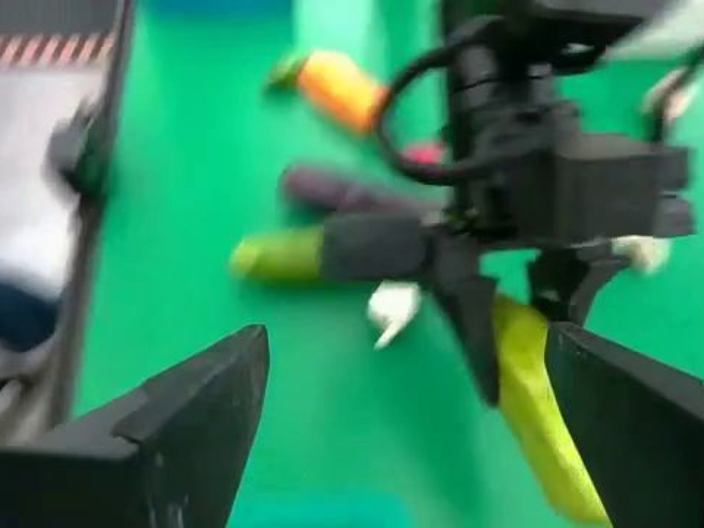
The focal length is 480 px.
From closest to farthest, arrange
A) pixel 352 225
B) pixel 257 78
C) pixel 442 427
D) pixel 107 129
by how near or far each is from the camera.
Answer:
pixel 352 225, pixel 442 427, pixel 107 129, pixel 257 78

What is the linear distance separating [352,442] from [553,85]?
0.249 meters

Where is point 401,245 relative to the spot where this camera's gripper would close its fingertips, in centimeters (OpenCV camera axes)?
(0.9, -2.7, 11.6)

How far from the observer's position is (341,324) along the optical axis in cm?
36.9

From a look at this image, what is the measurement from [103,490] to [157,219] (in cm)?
40.9

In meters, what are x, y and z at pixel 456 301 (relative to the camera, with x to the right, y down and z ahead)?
(0.050, 0.018, 0.227)

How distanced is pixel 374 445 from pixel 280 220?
0.203m

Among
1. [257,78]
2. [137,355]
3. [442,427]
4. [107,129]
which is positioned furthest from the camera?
[257,78]

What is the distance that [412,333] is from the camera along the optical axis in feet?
1.199

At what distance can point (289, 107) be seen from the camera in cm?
49.3

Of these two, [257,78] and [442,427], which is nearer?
[442,427]

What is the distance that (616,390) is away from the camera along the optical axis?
7.5cm

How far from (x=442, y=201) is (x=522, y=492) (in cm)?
22.8

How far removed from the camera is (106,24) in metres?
1.928

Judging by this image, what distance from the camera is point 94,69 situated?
1.797m

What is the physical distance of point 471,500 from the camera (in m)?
0.305

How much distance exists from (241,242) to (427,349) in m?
0.180

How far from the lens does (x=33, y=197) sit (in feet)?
4.899

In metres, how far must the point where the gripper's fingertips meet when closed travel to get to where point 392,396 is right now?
0.244

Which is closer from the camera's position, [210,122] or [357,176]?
[357,176]

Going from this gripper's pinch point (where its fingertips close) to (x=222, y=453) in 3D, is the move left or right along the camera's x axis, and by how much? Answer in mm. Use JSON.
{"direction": "left", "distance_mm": 33}

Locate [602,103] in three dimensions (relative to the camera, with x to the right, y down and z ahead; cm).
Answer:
(27.1, -17.4, 50.0)

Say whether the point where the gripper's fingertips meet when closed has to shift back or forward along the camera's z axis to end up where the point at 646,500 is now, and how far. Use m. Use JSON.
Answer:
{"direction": "back", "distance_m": 0.040}

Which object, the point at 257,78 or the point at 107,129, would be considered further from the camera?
the point at 257,78

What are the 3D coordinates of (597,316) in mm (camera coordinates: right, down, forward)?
(197, 42, 373)

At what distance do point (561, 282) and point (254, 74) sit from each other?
1.332ft

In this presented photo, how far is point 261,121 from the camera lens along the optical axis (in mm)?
482
